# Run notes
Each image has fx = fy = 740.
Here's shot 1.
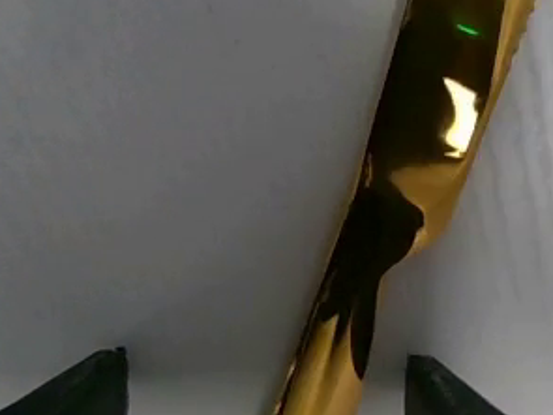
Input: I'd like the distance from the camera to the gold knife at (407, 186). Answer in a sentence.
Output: The scene depth at the gold knife at (407, 186) is 12.5 centimetres.
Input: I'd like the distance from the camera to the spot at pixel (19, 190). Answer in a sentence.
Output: As far as I can tell, the spot at pixel (19, 190) is 13.2 centimetres from the camera.
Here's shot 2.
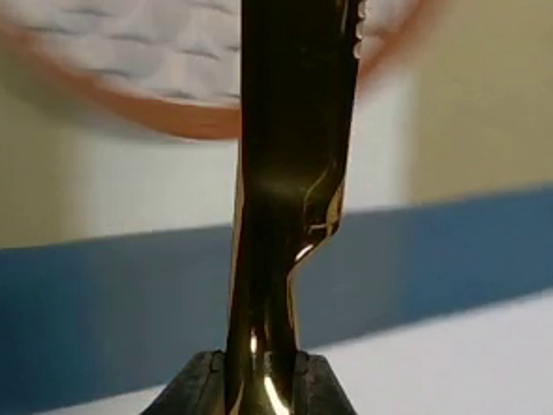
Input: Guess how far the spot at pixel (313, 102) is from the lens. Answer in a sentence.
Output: The spot at pixel (313, 102) is at a depth of 11.8 centimetres.
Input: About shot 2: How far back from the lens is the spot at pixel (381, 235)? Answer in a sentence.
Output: The distance from the camera to the spot at pixel (381, 235) comes out to 32.8 centimetres.
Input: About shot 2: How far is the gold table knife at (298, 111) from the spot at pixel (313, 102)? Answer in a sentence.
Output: The distance from the gold table knife at (298, 111) to the spot at pixel (313, 102) is 0.3 centimetres.
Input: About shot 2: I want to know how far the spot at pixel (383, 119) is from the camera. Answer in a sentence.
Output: The spot at pixel (383, 119) is at a depth of 31.5 centimetres.
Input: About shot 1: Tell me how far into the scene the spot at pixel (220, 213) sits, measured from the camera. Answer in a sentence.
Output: Relative to the camera, the spot at pixel (220, 213) sits at a depth of 13.3 centimetres.
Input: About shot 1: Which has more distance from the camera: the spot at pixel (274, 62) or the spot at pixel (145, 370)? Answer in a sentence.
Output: Between the spot at pixel (274, 62) and the spot at pixel (145, 370), the one that lies farther from the camera is the spot at pixel (145, 370).
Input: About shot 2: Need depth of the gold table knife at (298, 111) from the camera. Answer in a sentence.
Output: The gold table knife at (298, 111) appears at a camera distance of 11.9 centimetres.
